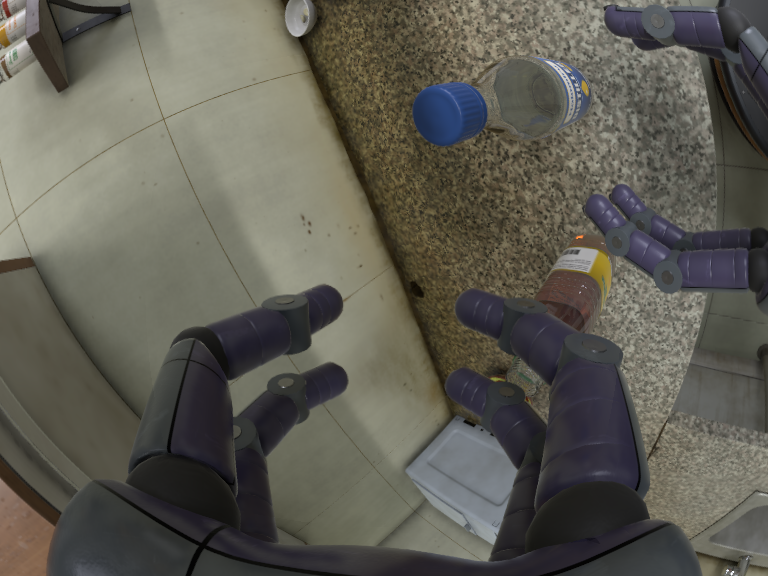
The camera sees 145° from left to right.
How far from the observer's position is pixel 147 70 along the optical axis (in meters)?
0.30

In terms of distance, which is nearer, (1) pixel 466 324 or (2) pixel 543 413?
(1) pixel 466 324

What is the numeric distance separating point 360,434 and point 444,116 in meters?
0.70

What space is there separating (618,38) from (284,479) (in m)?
0.89

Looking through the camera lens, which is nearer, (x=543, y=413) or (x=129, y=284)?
(x=129, y=284)

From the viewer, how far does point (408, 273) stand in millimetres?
651

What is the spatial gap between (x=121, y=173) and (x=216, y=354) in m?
0.46

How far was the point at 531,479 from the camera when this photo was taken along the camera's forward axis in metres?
0.08

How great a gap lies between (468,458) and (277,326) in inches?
32.21

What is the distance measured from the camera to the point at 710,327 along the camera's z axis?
732 mm

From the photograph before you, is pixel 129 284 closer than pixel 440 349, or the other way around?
pixel 129 284

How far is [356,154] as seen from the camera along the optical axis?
1.799 feet

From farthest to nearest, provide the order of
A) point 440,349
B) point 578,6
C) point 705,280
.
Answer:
point 440,349
point 578,6
point 705,280

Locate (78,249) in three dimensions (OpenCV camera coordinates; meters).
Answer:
(-0.460, -0.058, 0.289)

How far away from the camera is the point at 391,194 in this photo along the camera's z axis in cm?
54.5

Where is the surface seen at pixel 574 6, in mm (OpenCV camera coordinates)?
(186, -275, 162)

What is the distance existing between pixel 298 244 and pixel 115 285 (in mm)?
327

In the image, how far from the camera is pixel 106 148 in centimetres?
29.0

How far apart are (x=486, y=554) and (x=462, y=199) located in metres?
1.00

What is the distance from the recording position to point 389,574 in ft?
0.07

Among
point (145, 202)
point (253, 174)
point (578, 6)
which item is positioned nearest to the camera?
point (578, 6)

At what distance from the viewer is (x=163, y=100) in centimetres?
33.1

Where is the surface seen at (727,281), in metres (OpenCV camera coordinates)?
(0.176, -0.003, 0.083)
